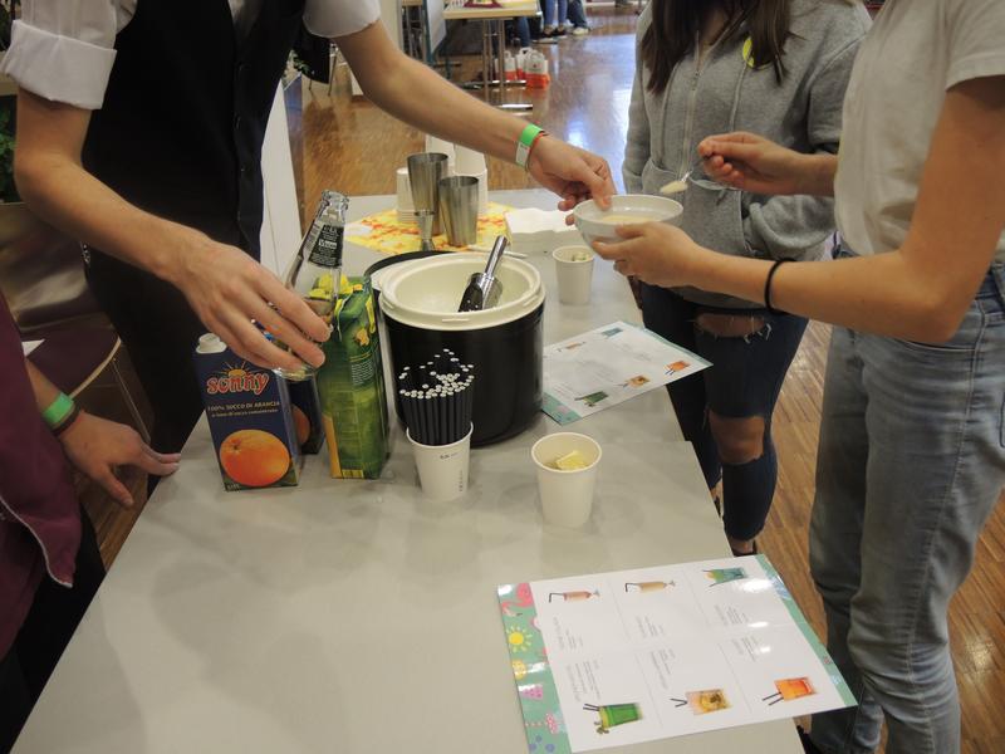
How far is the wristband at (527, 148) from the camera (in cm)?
122.0
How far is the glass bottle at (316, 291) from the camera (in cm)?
81.2
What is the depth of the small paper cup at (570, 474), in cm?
96.0
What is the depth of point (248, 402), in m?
0.989
